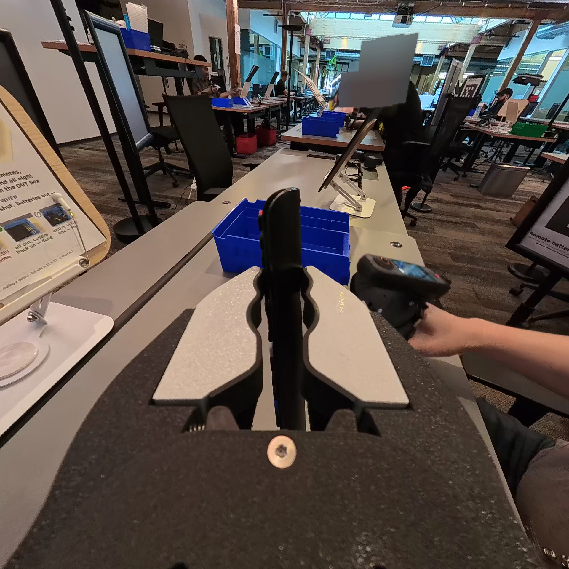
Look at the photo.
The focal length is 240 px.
**Give me the depth of the grey table @ [154, 277]. Answer in cm.**
52.0 centimeters.

**Give me the depth of the black remote @ [281, 234]. Answer in cm.**
11.3 centimeters.

**Give me the depth of the white stand @ [65, 333]. Answer in cm.**
38.8 centimeters.

**Give me the depth of the spot at pixel [431, 383]. Answer in cm.**
6.9 centimeters.

**Give me the depth of the spot at pixel [371, 145]. Answer in cm.**
167.5 centimeters.

